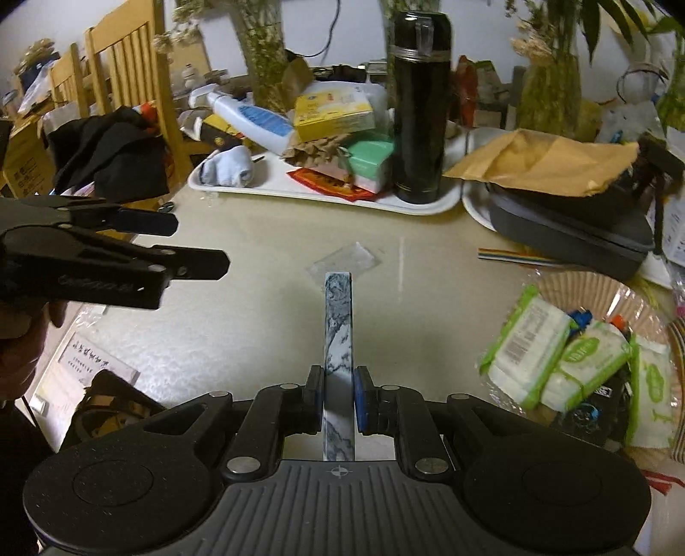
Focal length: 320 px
| viewer distance to the surface at x=400, y=140 (millimeters) | 341 |
| the surface at x=433, y=94-the surface at x=565, y=424 closer to camera | surface at x=565, y=424 |
| farther of the surface at x=405, y=56 and the surface at x=446, y=264 | surface at x=446, y=264 |
| the surface at x=400, y=140 / the surface at x=192, y=116 distance (millimeters) | 394 |
| closest to lens, the surface at x=418, y=430 or the surface at x=192, y=116 | surface at x=418, y=430 |
| the surface at x=418, y=430 to the surface at x=433, y=94 straight line (millimeters) | 325 |
